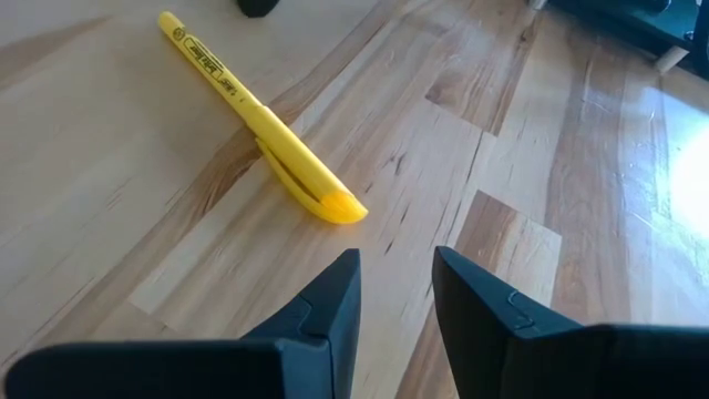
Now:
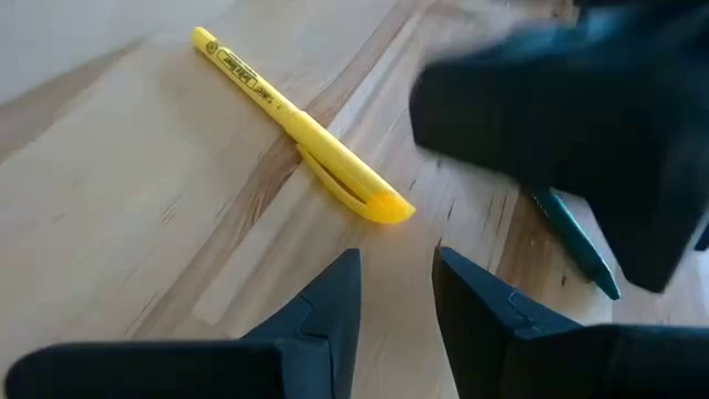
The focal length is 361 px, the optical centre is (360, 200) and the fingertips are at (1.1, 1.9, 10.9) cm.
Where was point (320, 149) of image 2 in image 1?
[280, 145]
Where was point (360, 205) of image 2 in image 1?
[314, 204]
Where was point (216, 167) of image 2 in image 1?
[171, 154]
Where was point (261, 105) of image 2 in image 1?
[225, 97]
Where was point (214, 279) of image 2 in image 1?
[156, 267]
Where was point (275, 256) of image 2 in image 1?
[223, 248]
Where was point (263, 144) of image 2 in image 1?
[222, 135]
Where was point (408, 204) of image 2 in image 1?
[362, 206]
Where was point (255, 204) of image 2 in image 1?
[208, 194]
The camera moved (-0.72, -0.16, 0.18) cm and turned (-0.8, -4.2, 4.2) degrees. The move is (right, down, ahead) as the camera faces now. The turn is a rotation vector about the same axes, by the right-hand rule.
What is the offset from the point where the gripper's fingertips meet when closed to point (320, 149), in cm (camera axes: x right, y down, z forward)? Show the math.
In image 1: (280, 145)
Lens distortion: small
Corrected for the turn = (280, 145) rotated by (0.8, 4.2, -4.2) degrees = (303, 146)
Parallax in x = 303 - 320 = -17 px
Pixels from centre = 303 - 360 = -57 px
Depth = (focal length × move right - pixels from centre × move ahead) / parallax = (361 × (-0.72) - (-57) × 0.18) / (-17) = (-259.92 - (-10.26)) / (-17) = -249.66 / (-17) = 14.7 cm
Right of the camera = (x - centre x) × depth / focal length = (320 - 360) × 14.7 / 361 = -1.6 cm
Down from the camera = (y - centre y) × depth / focal length = (149 - 200) × 14.7 / 361 = -2.1 cm
From the fingertips = (right, down, depth) - fingertips = (-1.6, -2.1, 14.7) - (1.1, 1.9, 10.9) = (-2.7, -4.0, 3.8) cm
Between the fingers? no
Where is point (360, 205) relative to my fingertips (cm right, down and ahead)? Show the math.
In image 1: (314, 204)
Lens distortion: small
Corrected for the turn = (314, 204) rotated by (0.8, 4.2, -4.2) degrees = (341, 201)
Parallax in x = 341 - 360 = -19 px
Pixels from centre = 341 - 360 = -19 px
Depth = (focal length × move right - pixels from centre × move ahead) / parallax = (361 × (-0.72) - (-19) × 0.18) / (-19) = (-259.92 - (-3.42)) / (-19) = -256.5 / (-19) = 13.5 cm
Right of the camera = (x - centre x) × depth / focal length = (360 - 360) × 13.5 / 361 = 0.0 cm
Down from the camera = (y - centre y) × depth / focal length = (205 - 200) × 13.5 / 361 = 0.2 cm
From the fingertips = (right, down, depth) - fingertips = (0.0, 0.2, 13.5) - (1.1, 1.9, 10.9) = (-1.1, -1.7, 2.6) cm
Between the fingers? no
